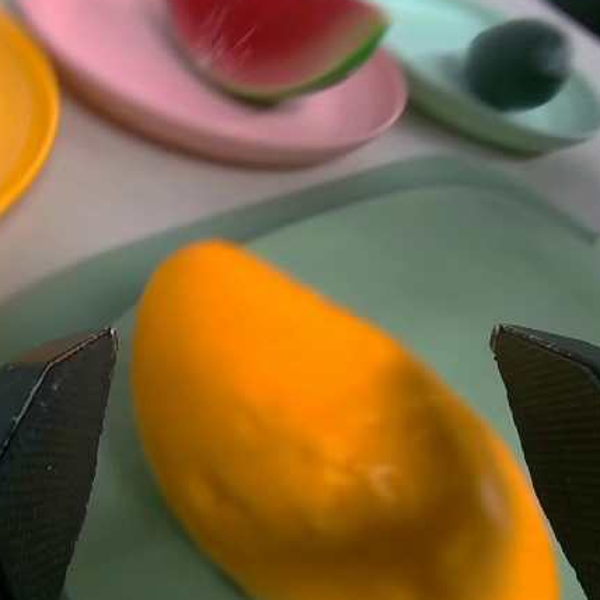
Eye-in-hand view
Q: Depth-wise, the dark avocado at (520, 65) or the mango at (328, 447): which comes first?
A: Weighing the dark avocado at (520, 65) against the mango at (328, 447) for camera distance, the nearer is the mango.
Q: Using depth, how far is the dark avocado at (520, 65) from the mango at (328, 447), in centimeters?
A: Straight-line distance, the dark avocado at (520, 65) to the mango at (328, 447): 32.7 centimeters.
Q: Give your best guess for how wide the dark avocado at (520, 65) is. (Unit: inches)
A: The width of the dark avocado at (520, 65) is 2.5 inches.
